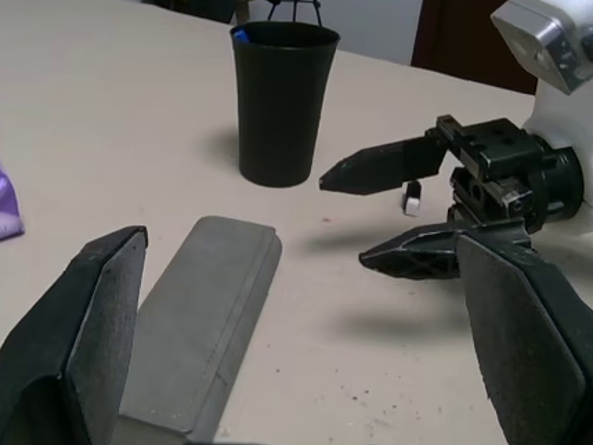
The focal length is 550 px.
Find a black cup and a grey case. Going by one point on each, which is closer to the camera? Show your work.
Black cup: at (282, 57), depth: about 37.1 cm
Grey case: at (196, 319), depth: about 26.6 cm
Comparison: 26.6 < 37.1
Closer to the camera: grey case
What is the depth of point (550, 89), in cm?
28.7
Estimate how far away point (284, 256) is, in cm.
35.4
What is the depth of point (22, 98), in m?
0.579
